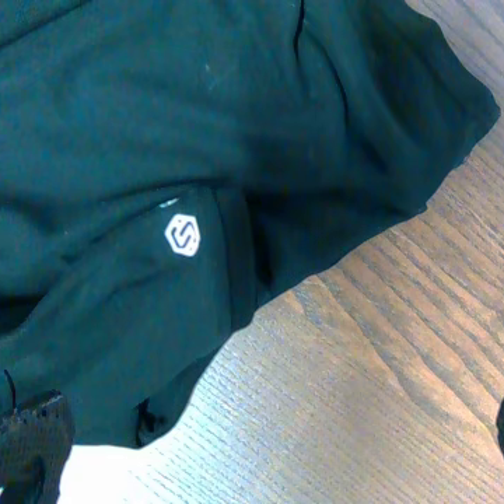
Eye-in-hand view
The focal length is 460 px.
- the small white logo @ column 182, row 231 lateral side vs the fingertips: left
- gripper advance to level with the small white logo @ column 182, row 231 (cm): 12.1
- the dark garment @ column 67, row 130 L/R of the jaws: left
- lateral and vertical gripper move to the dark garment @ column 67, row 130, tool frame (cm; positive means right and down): -11.3, -2.6
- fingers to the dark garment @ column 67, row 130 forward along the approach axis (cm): 16.5
